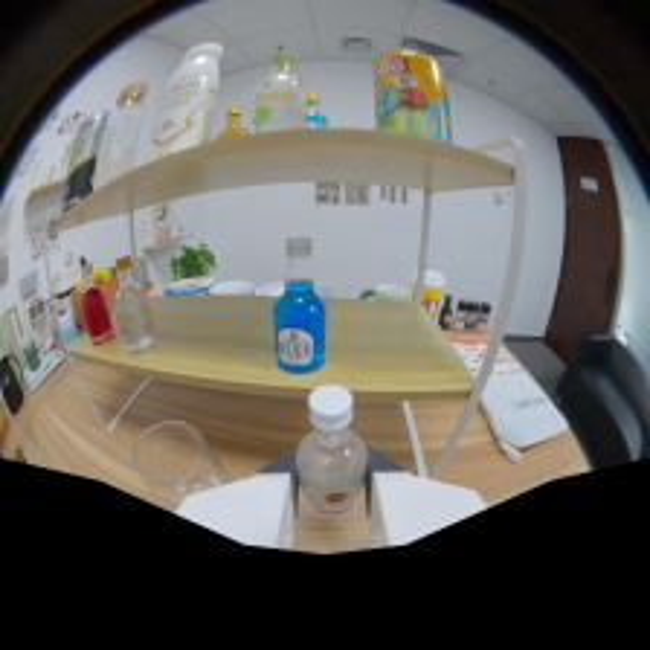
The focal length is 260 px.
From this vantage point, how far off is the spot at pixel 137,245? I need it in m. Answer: The depth is 1.086m.
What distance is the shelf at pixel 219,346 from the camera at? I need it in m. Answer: I'd say 0.227m.
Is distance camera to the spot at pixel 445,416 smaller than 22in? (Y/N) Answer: Y
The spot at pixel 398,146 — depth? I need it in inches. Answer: The camera is 4.2in from the spot at pixel 398,146.
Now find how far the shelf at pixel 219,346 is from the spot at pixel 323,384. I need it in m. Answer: Close to 0.112m.
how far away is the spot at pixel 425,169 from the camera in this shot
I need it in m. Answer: Roughly 0.153m.
